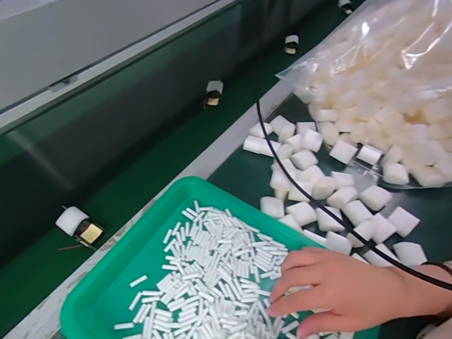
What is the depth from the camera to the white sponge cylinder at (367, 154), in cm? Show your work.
Edges: (360, 149), (379, 158)
Real size across the view ≈ 4.1 cm
Size in the image = √((379 − 360)² + (158 − 149)²) = 21 px
Focal length ≈ 250 px
Distance = focal length × real size / size in the image = 250 × 4.1 / 21 = 48.8 cm
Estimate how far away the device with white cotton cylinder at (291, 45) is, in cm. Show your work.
Edges: (292, 34), (292, 55)
Real size across the view ≈ 6.2 cm
Size in the image = 55 − 34 = 21 px
Distance = focal length × real size / size in the image = 250 × 6.2 / 21 = 73.8 cm
